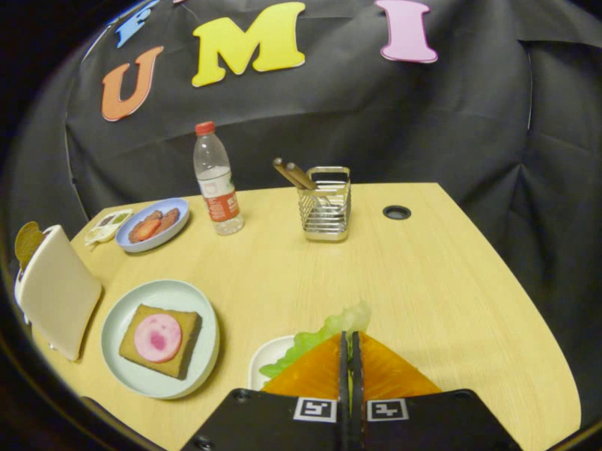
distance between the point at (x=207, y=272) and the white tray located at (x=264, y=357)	195 millimetres
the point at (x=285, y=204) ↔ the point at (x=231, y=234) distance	155 millimetres
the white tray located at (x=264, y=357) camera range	217 millimetres
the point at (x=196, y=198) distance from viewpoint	652 millimetres
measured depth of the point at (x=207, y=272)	362 millimetres
